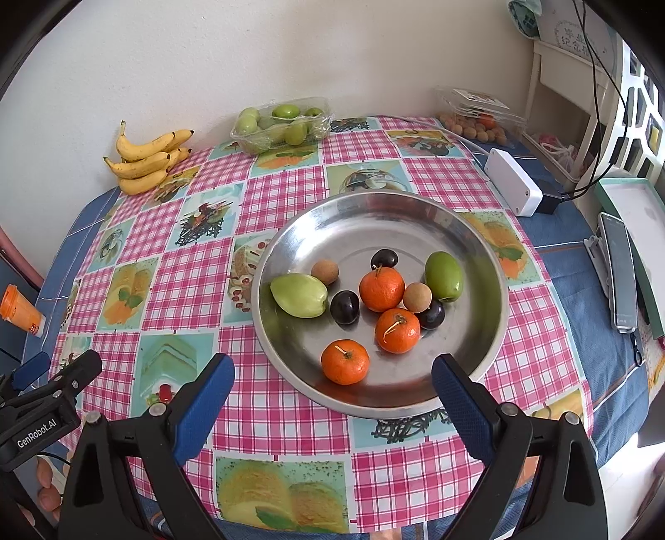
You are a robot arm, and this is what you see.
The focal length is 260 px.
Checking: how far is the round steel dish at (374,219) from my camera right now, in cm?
approx. 28.7 cm
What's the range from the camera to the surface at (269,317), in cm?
approx. 21.9 cm
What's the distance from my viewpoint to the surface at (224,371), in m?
approx. 0.098 m
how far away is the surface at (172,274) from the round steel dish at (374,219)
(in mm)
approx. 270 mm
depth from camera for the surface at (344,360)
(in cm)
approx. 18.7 cm
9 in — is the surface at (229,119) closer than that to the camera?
nope
